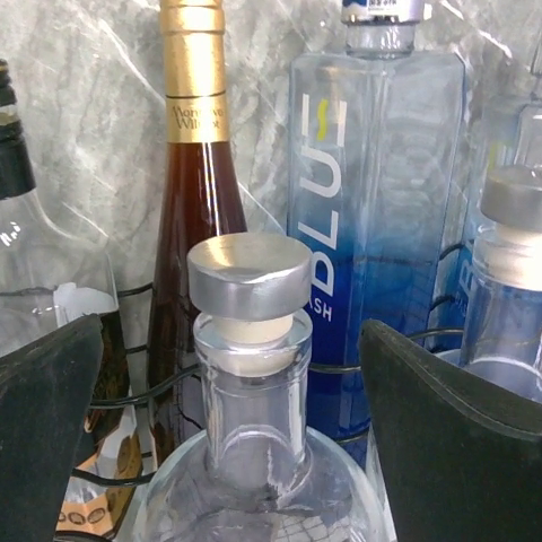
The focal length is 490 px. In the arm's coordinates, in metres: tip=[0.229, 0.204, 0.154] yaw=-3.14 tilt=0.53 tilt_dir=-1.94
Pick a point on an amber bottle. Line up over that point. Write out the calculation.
Amber bottle: at (202, 211)
Going straight down, the gripper lands at: (227, 330)
Gap right in the image ≈ 0.005 m (measured in the arm's xy plane; from this camera angle, the point appears left of the landing spot)
Gap up in the image ≈ 0.011 m
Image right, in the arm's axes = (cos(yaw), sin(yaw)) = (cos(-3.14), sin(-3.14)) = (-1.000, -0.002)
Image up, in the arm's axes = (-sin(yaw), cos(yaw)) = (0.002, -1.000)
Move = gap right * image right + gap up * image up = 0.005 * (-1.000, -0.002) + 0.011 * (0.002, -1.000) = (-0.005, -0.011) m
New position = tip + move = (0.229, 0.204) + (-0.005, -0.011) = (0.224, 0.193) m
Length of the move = sqrt((-0.005)^2 + (-0.011)^2) = 0.012 m
Lined up before moving (within 0.02 m)? 0.012 < 0.02, so yes
